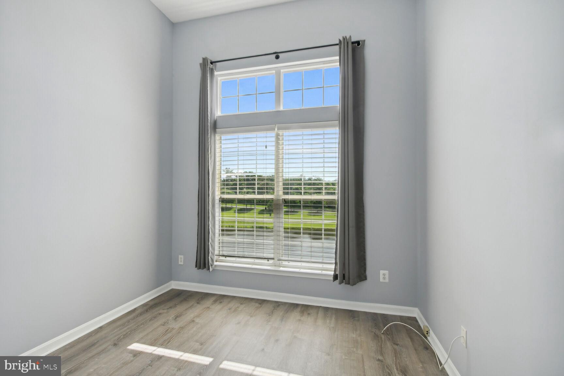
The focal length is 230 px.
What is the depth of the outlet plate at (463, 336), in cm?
152.5
